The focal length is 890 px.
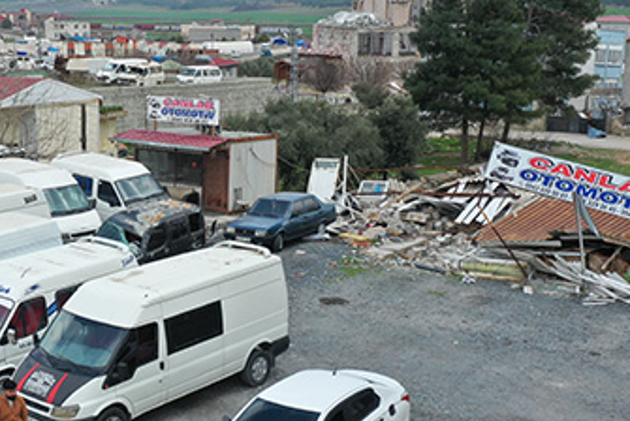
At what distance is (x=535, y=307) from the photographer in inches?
766

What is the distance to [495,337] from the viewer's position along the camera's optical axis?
17397 mm

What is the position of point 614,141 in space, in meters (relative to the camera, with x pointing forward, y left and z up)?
(55.24, -17.84, 4.06)

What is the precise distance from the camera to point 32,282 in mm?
13720

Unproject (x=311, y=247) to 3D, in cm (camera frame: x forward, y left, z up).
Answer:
(2460, 12, -102)

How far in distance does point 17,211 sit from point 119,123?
62.8ft

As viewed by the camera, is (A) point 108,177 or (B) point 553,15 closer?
(A) point 108,177

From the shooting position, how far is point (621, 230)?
21.9 meters

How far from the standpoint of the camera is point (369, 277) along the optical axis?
21.6 meters

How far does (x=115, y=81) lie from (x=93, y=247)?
4609 cm

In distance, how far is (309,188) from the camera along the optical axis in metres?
29.4

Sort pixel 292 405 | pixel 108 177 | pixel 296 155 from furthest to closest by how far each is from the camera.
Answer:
pixel 296 155 > pixel 108 177 > pixel 292 405

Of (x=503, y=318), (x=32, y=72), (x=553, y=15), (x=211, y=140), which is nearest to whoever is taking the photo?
(x=503, y=318)

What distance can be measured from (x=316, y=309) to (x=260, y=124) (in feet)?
60.1

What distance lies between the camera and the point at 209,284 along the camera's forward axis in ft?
43.6

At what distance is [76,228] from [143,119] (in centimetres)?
1929

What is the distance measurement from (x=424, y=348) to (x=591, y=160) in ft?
99.7

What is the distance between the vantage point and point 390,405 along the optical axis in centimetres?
1171

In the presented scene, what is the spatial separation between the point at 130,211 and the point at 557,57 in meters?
29.7

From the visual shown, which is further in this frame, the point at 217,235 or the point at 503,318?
the point at 217,235

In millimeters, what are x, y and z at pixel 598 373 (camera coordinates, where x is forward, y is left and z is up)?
(15690, -4885, -2821)

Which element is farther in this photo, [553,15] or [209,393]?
[553,15]

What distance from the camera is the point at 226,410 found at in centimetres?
1345
